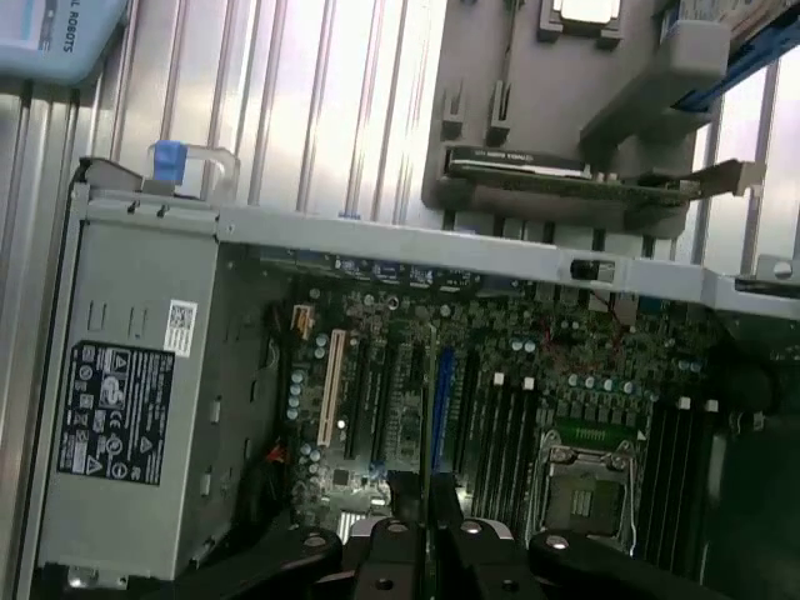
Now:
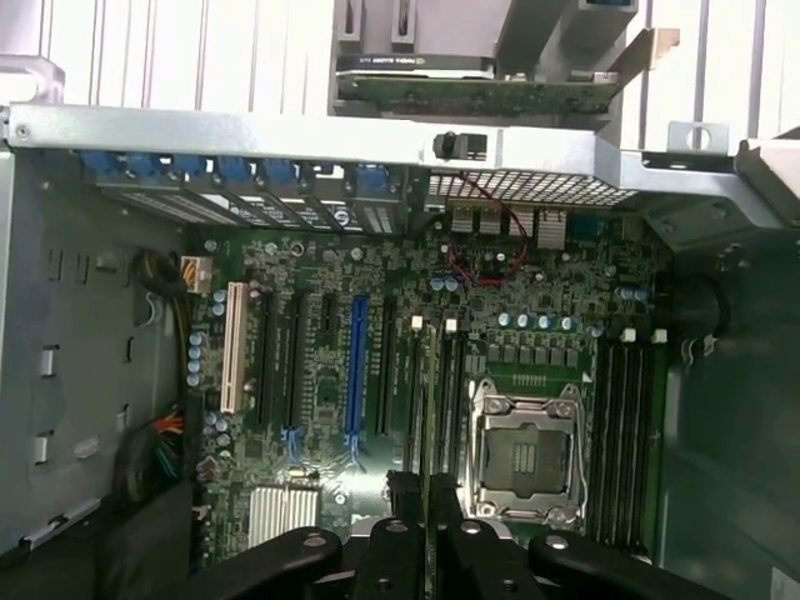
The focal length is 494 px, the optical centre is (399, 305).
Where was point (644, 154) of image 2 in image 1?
[737, 280]
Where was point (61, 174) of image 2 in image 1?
[238, 253]
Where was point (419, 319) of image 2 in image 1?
[501, 376]
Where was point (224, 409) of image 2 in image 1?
[320, 442]
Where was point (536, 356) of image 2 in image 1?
[599, 414]
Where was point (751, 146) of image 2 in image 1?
out of view
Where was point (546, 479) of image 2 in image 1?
[599, 523]
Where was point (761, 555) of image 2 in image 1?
out of view
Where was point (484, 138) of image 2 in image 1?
[612, 264]
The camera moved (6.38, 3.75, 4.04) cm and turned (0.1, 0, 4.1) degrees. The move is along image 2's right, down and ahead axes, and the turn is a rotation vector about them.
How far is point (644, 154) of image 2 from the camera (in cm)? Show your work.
Same point in image 1: (737, 280)
Lens distortion: small
Corrected for the turn = (737, 280) rotated by (-0.1, 0, -4.1) degrees = (734, 257)
Shift in y = 257 - 154 = 103 px
Pixels from centre = 257 - 305 = -48 px
Depth = (focal length * move down - pixels from centre * move ahead) / shift = (494 * 3.75 - (-48) * 4.04) / 103 = (1852.5 - (-193.92)) / 103 = 2046.42 / 103 = 19.9 cm
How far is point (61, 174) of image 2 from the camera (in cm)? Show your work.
Same point in image 1: (238, 253)
Lens distortion: small
Corrected for the turn = (238, 253) rotated by (-0.1, 0, -4.1) degrees = (235, 266)
Shift in x = 235 - 61 = 174 px
Pixels from centre = 235 - 399 = -164 px
Depth = (focal length * move right - pixels from centre * move ahead) / shift = (494 * 6.38 - (-164) * 4.04) / 174 = (3151.72 - (-662.56)) / 174 = 3814.28 / 174 = 21.9 cm
